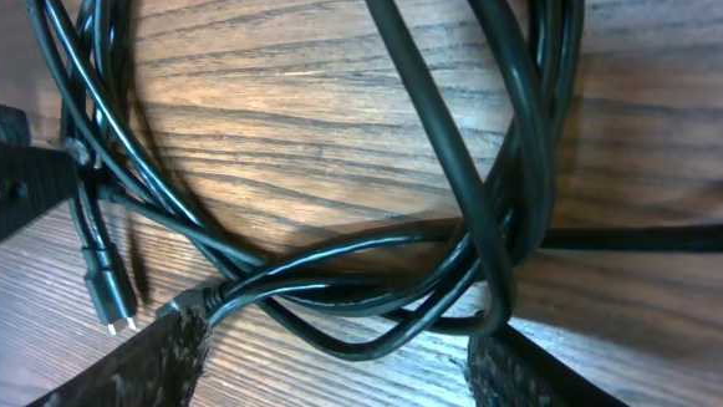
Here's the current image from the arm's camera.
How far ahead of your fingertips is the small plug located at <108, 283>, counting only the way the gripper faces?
Around 2.1 inches to go.
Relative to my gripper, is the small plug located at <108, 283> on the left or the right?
Left, judging by the image.
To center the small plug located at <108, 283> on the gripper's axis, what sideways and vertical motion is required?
Go 3.6 inches to the left and 1.2 inches down.
